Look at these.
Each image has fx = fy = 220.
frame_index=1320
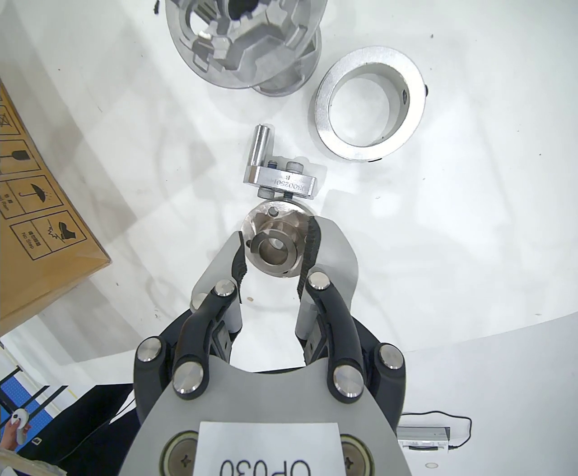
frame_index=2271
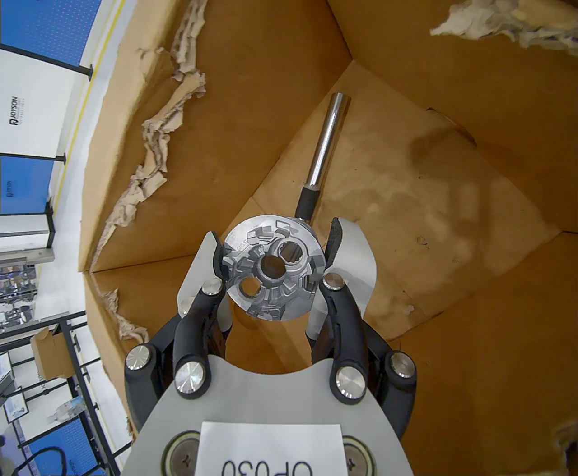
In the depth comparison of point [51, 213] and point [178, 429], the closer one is point [178, 429].
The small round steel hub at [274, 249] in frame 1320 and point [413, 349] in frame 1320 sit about 5in from each other.
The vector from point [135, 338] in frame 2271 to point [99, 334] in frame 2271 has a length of 2in.
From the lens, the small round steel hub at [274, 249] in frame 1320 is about 5in away.
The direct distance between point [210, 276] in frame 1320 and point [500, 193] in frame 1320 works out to 6in.
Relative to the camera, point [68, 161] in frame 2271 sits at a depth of 103in.
